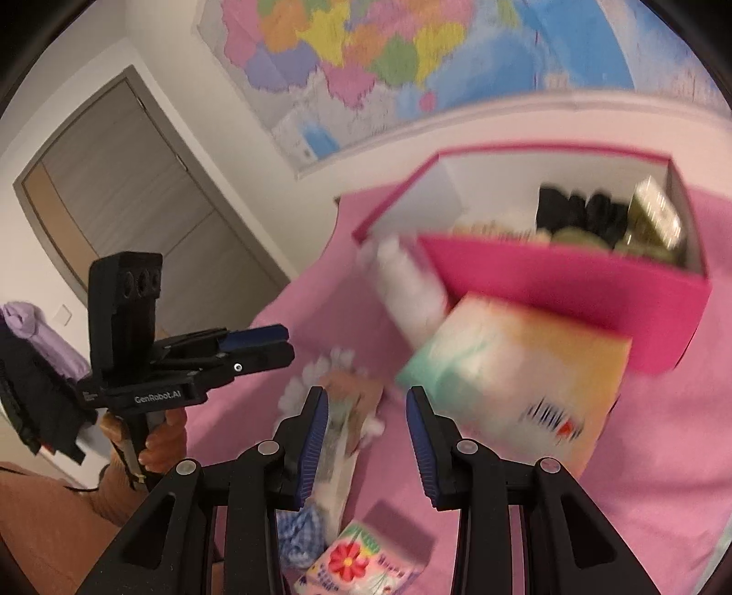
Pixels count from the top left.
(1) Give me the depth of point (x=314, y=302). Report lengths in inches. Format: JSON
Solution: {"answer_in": 16.6}
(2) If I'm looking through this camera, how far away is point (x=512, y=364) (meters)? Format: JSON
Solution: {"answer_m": 0.136}
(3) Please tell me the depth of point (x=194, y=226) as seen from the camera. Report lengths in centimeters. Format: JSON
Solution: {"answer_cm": 111.5}
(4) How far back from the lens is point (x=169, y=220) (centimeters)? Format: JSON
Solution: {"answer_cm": 103.0}
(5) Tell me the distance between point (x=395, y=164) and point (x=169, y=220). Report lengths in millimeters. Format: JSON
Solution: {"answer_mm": 1177}
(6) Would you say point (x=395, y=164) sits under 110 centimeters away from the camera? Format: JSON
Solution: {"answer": true}
